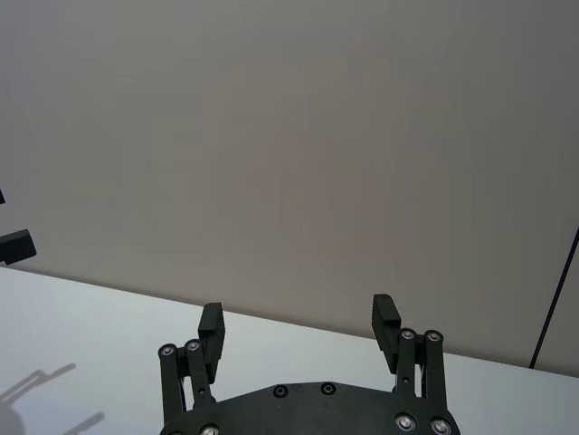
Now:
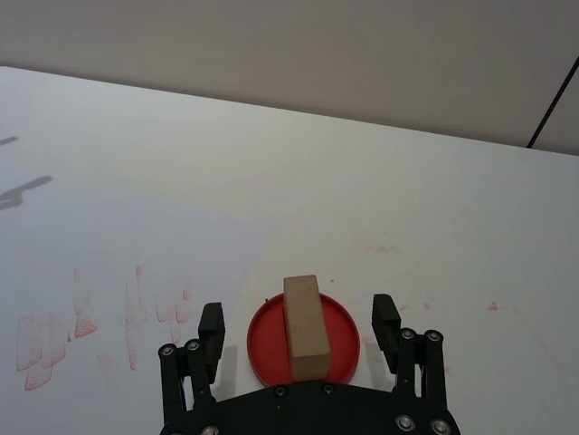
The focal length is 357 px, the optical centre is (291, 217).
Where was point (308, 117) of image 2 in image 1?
[327, 336]
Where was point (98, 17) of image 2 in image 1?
[153, 248]
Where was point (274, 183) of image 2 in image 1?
hidden
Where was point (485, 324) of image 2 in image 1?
out of view
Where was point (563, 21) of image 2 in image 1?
[533, 270]
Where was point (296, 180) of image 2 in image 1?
hidden
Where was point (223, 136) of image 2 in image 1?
[254, 361]
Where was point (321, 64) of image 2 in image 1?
[338, 291]
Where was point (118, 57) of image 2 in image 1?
[164, 276]
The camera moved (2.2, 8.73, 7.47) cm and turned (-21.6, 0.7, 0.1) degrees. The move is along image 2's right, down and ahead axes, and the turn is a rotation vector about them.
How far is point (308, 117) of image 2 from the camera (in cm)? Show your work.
Same point in image 1: (327, 336)
Lens distortion: small
With the camera's turn undone = (327, 336) rotated by (21.6, -0.7, -0.1) degrees = (321, 197)
Disparity in y = 197 - 117 = 80 px
Pixels from centre = 197 - 217 = -20 px
Depth = (focal length * move down - pixels from centre * move ahead) / disparity = (357 * 8.73 - (-20) * 7.47) / 80 = (3116.61 - (-149.4)) / 80 = 3266.01 / 80 = 40.8 cm
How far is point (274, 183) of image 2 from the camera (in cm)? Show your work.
Same point in image 1: hidden, so can't triangulate
Estimated depth: about 31.7 cm
